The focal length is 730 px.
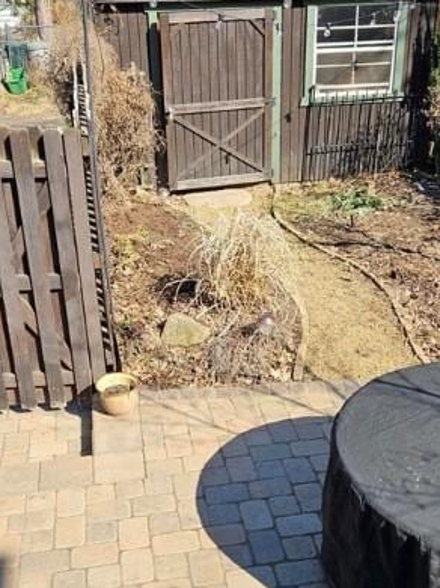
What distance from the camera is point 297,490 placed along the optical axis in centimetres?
438

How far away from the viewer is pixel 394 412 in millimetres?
3696

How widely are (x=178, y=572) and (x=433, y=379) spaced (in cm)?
173

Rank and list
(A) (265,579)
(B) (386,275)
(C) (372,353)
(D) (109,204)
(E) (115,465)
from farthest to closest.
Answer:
(D) (109,204)
(B) (386,275)
(C) (372,353)
(E) (115,465)
(A) (265,579)

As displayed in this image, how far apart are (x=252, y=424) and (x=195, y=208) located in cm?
524

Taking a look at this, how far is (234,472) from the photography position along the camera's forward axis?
14.9 feet

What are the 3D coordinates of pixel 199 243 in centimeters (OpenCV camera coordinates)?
(-20, -49, 735)

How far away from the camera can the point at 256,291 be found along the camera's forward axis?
20.4 feet

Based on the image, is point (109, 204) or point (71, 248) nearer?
point (71, 248)

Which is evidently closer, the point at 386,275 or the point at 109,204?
the point at 386,275

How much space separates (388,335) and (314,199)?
4095 millimetres

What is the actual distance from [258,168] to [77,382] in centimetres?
597

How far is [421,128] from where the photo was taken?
10.9 m

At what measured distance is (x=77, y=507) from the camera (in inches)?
169

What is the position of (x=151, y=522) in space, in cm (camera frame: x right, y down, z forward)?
(-40, 132, 416)

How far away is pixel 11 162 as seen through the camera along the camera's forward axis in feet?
15.2

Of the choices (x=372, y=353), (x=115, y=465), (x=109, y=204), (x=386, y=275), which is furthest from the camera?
(x=109, y=204)

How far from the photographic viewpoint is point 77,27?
12.4m

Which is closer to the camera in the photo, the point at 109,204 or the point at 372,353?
the point at 372,353

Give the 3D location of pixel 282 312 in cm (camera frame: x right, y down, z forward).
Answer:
(53, 16, 614)

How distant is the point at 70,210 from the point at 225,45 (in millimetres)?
5789

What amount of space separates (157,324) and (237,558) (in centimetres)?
265

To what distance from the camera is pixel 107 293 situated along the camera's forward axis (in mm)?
5212
